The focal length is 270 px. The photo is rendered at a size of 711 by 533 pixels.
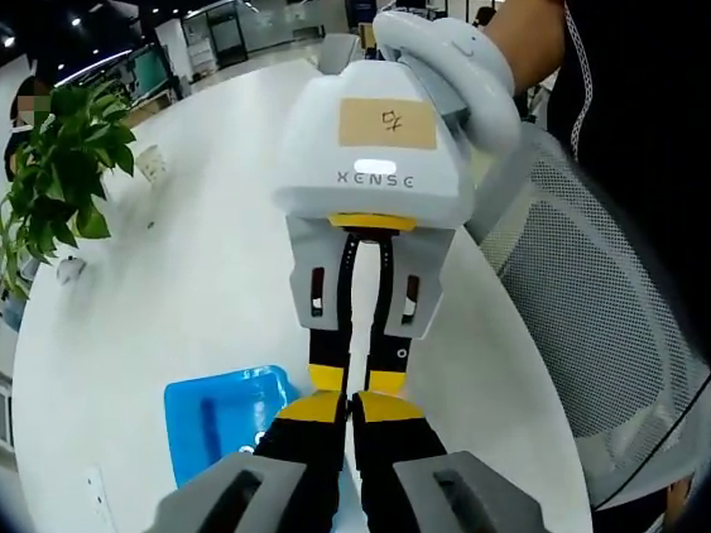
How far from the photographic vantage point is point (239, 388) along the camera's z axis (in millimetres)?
198

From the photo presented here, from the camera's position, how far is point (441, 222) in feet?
0.257

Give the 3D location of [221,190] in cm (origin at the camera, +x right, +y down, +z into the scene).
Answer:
(-23.4, -13.6, 41.3)

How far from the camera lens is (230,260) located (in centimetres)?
32.0

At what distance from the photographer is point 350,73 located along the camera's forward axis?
65 mm

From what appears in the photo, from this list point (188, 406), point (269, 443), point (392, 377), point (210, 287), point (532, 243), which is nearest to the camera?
point (269, 443)

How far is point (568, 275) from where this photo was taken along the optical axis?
0.741ft

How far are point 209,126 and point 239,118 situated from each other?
0.105 metres

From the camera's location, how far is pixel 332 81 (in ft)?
0.217

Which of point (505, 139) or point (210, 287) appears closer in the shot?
point (505, 139)

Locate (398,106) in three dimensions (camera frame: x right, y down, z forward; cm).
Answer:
(1.2, -4.4, 6.3)

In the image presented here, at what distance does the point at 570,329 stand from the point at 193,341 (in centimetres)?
43.1

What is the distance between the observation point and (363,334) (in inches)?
9.98

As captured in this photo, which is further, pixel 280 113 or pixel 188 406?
pixel 280 113

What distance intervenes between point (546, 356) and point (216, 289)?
1.351 feet

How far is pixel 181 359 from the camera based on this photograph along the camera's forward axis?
244 millimetres

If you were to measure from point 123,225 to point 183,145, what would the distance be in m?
0.300

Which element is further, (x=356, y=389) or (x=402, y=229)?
(x=356, y=389)

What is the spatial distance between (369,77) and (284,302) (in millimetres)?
249

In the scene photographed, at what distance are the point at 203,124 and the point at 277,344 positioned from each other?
76.9cm

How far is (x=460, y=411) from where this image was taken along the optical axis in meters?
0.201

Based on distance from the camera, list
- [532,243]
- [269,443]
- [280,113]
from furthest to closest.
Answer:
[280,113] > [532,243] > [269,443]

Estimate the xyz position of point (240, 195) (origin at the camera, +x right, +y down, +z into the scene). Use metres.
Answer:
(-0.187, -0.118, 0.397)
